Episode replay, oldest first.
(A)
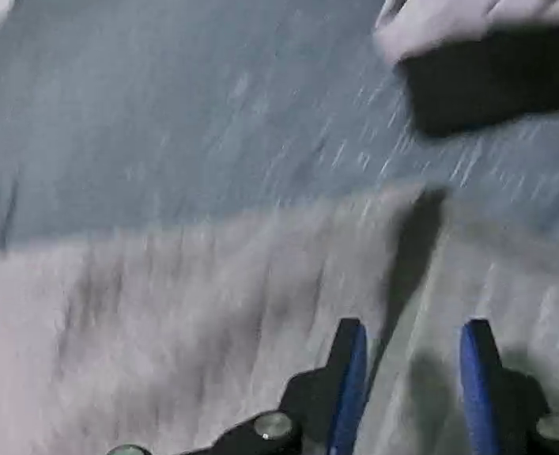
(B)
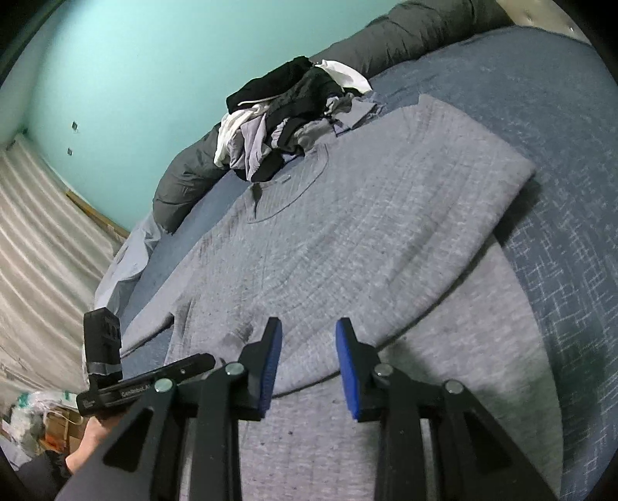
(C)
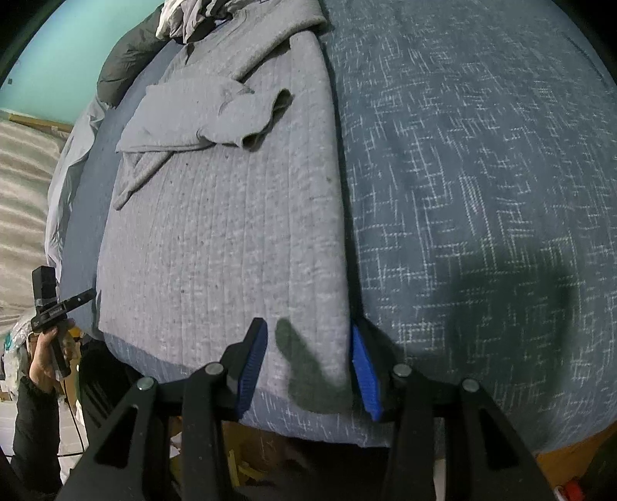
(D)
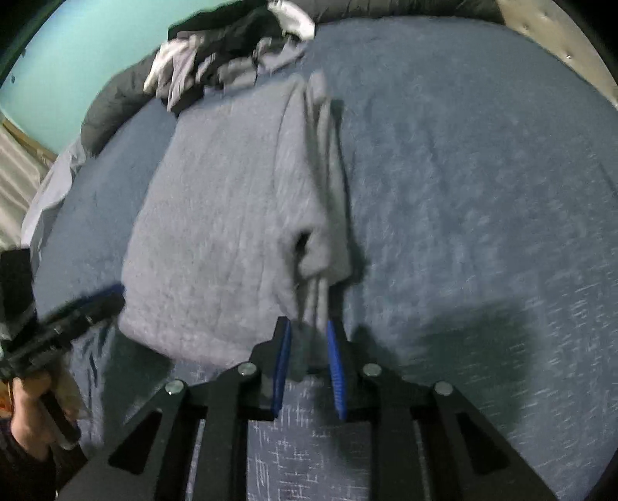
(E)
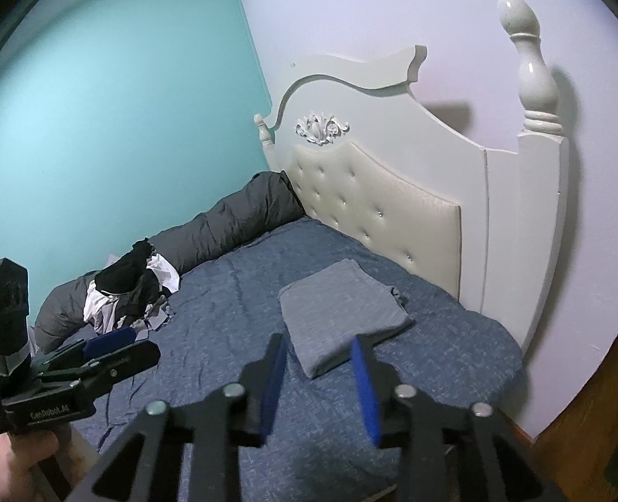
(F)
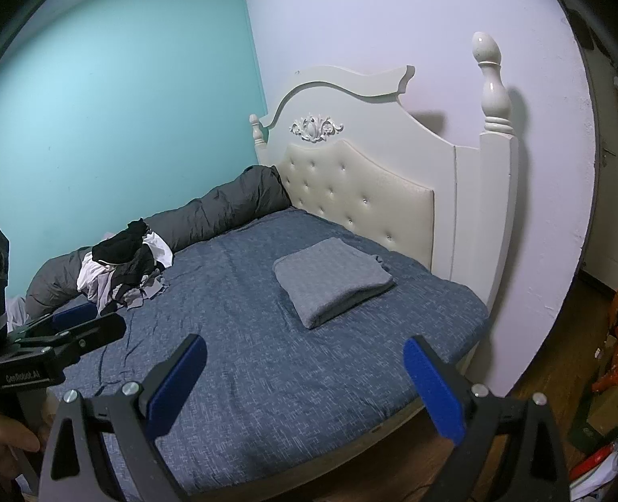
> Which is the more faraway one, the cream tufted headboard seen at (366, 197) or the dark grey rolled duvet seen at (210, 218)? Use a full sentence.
Of the two, the cream tufted headboard seen at (366, 197) and the dark grey rolled duvet seen at (210, 218), the farther is the dark grey rolled duvet.
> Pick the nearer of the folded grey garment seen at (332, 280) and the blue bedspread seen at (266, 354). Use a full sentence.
In this photo, of the folded grey garment seen at (332, 280) and the blue bedspread seen at (266, 354), the one closer to the camera is the blue bedspread.
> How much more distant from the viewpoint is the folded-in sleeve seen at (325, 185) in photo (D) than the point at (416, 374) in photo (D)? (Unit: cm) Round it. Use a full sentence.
The depth of the folded-in sleeve seen at (325, 185) in photo (D) minus the depth of the point at (416, 374) in photo (D) comes out to 5 cm.
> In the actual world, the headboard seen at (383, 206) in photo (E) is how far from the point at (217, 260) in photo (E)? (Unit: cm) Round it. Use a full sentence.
The Euclidean distance from the headboard seen at (383, 206) in photo (E) to the point at (217, 260) in photo (E) measures 79 cm.
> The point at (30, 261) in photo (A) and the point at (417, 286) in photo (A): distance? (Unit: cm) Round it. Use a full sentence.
The real-world distance between the point at (30, 261) in photo (A) and the point at (417, 286) in photo (A) is approximately 22 cm.
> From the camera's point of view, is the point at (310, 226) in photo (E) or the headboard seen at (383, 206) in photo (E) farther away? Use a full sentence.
Of the pair the headboard seen at (383, 206) in photo (E) and the point at (310, 226) in photo (E), the one farther out is the point at (310, 226) in photo (E).
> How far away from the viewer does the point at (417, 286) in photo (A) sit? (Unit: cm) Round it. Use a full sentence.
The depth of the point at (417, 286) in photo (A) is 16 cm.
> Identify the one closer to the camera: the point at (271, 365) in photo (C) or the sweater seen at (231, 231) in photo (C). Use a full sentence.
Of the point at (271, 365) in photo (C) and the sweater seen at (231, 231) in photo (C), the shallower in depth is the point at (271, 365) in photo (C).
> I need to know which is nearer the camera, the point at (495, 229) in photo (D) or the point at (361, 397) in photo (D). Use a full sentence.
For the point at (495, 229) in photo (D) versus the point at (361, 397) in photo (D), closer to the camera is the point at (361, 397) in photo (D).
